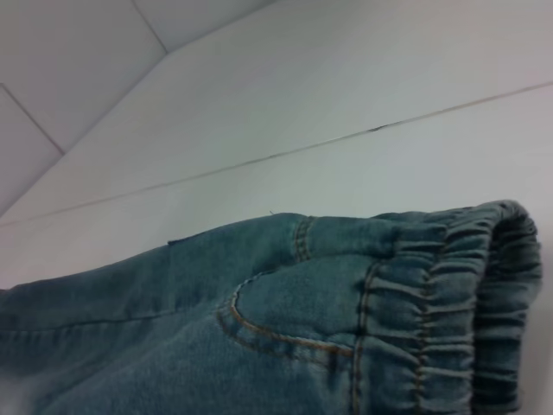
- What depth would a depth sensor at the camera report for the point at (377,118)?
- 45.6 centimeters
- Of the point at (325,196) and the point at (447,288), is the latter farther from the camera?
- No
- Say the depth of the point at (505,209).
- 21.8 centimeters
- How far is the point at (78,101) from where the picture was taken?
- 100.2 centimeters
